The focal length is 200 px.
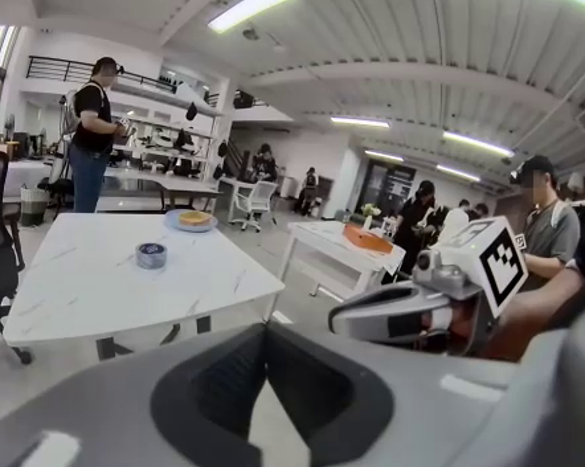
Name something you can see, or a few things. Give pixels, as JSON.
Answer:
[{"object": "person", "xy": [90, 135]}, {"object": "tape", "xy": [152, 254]}]

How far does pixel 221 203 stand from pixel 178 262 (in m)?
4.145

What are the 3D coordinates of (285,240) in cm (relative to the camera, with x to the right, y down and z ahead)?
(-12.4, 11.6, 349.2)

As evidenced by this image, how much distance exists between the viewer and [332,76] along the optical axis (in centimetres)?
257.0

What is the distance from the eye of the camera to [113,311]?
291 mm

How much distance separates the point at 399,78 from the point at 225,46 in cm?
268.2

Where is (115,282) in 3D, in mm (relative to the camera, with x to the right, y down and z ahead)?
(-421, 125, 362)

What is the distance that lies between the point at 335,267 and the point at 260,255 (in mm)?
1468

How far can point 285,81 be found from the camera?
10.207 ft

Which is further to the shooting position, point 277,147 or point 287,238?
point 277,147

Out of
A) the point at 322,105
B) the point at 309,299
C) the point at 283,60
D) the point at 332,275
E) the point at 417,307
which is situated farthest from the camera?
the point at 322,105

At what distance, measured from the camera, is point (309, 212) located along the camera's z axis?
5939mm

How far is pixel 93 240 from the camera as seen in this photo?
463mm

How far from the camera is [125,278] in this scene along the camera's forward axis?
39.0cm

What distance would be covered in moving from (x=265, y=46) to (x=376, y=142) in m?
4.413

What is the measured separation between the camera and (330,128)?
5.421 m

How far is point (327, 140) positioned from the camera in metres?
5.528
